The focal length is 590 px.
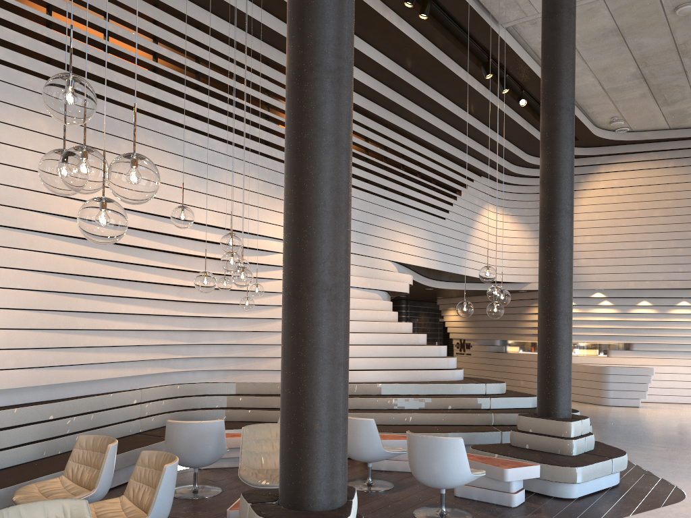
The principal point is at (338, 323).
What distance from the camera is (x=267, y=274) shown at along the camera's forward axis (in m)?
8.05

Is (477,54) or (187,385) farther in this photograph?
(477,54)

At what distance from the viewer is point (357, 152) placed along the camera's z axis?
9583 millimetres

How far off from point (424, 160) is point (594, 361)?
23.3ft

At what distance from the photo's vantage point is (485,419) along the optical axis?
26.7ft

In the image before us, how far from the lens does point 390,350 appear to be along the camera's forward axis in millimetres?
8910

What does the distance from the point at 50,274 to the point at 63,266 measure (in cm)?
15

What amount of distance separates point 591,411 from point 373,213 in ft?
21.8

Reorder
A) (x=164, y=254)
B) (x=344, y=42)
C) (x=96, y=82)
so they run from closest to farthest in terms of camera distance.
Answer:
1. (x=344, y=42)
2. (x=96, y=82)
3. (x=164, y=254)

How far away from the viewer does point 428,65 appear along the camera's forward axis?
9.18 metres

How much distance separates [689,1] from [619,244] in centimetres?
645

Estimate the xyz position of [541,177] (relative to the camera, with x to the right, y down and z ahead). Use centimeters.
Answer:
(233, -168, 684)

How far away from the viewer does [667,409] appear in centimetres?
1321

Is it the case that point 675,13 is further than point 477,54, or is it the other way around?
point 477,54

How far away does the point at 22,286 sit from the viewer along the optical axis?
5.38 m

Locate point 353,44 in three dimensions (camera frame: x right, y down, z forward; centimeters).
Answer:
(8, -153, 327)

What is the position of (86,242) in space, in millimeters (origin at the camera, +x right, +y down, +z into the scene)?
(-2511, -804, 5916)

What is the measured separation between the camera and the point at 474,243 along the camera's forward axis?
1319 cm

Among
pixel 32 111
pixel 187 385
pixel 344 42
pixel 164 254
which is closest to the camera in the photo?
pixel 344 42

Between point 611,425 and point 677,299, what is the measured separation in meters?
4.96

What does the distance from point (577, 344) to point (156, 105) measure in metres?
12.2

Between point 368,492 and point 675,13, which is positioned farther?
point 675,13

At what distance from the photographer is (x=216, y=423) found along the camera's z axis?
5.79 meters
